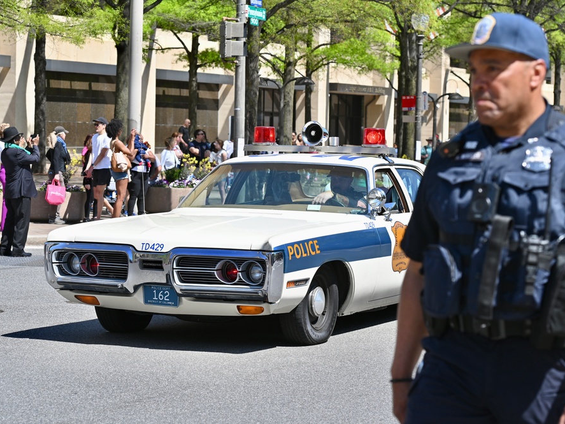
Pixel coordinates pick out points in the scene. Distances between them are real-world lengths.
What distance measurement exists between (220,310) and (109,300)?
2.98 ft

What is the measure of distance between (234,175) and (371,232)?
148 centimetres

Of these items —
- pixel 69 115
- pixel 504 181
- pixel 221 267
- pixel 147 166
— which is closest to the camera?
pixel 504 181

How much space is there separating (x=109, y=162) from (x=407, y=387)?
15055mm

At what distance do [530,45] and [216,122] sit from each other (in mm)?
47722

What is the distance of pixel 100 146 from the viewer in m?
17.6

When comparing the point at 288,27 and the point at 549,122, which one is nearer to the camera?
the point at 549,122

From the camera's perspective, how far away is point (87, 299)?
791 centimetres

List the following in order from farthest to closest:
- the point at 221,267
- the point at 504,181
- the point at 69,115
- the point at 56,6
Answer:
the point at 69,115 → the point at 56,6 → the point at 221,267 → the point at 504,181

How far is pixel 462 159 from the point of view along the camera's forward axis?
118 inches

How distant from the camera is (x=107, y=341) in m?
8.06

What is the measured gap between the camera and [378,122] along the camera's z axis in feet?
204

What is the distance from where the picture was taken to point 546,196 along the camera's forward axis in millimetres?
2865

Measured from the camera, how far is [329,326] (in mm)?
8071

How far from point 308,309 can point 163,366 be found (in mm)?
1276

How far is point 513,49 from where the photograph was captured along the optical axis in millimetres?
2908

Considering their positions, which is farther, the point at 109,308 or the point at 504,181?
the point at 109,308

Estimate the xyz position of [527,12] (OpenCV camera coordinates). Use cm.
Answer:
(791, -643, 3321)

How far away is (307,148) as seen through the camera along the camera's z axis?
1007 centimetres

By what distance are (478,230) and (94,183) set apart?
50.9 ft

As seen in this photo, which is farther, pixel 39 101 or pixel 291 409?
pixel 39 101

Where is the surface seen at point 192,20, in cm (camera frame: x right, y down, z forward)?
(-298, -630, 3390)

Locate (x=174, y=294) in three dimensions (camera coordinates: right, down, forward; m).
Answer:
(-0.78, 0.60, 7.49)
